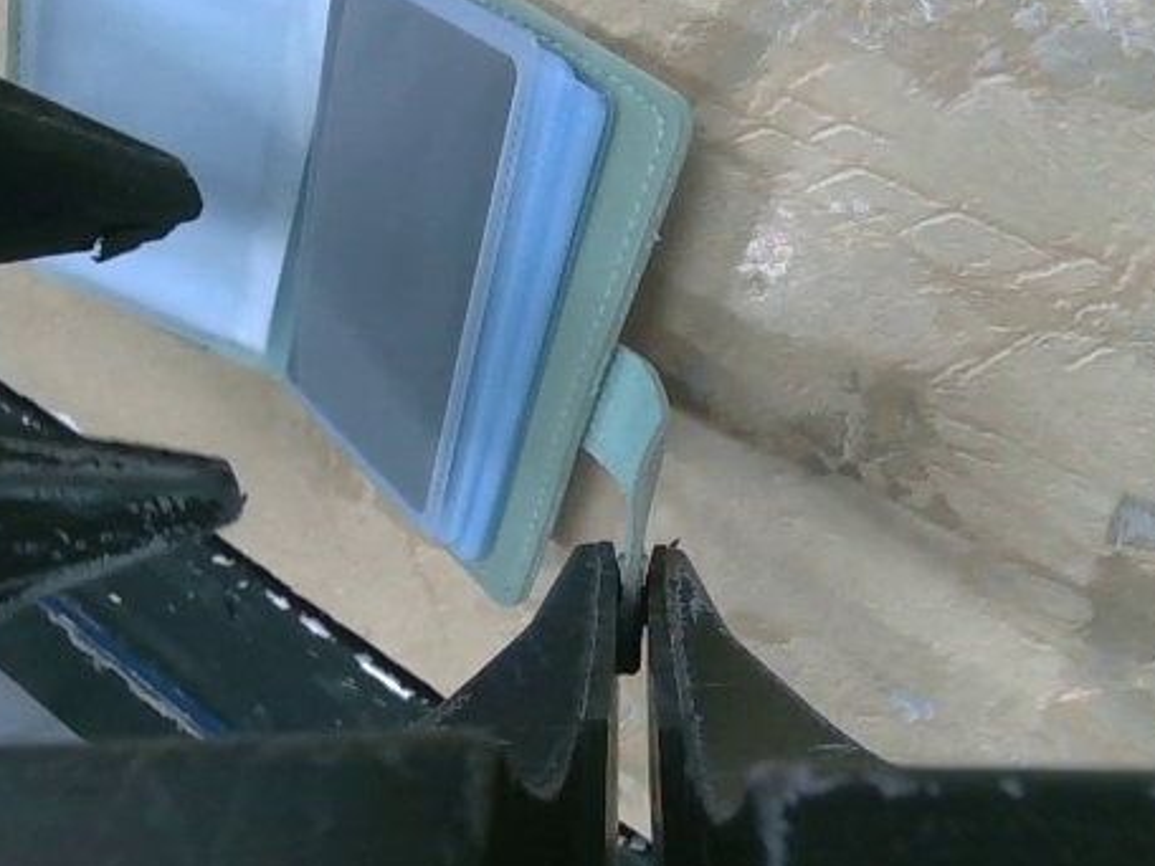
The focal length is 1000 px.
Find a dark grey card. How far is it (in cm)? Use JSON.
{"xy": [414, 112], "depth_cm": 16.7}
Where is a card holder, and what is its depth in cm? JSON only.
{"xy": [487, 383], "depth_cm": 17.3}
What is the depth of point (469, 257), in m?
0.167
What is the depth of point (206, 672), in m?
0.286
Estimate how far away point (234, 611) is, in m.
0.270
